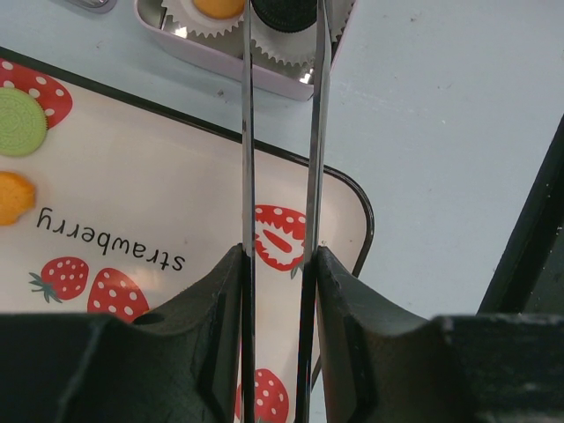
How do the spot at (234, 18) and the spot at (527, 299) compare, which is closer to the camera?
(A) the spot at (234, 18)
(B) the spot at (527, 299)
A

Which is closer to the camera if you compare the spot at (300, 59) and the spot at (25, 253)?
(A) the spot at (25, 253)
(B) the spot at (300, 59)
B

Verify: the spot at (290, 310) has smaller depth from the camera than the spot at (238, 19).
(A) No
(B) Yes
A

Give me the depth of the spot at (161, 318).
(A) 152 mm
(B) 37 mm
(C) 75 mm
C

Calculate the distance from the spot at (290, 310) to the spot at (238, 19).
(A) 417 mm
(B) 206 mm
B

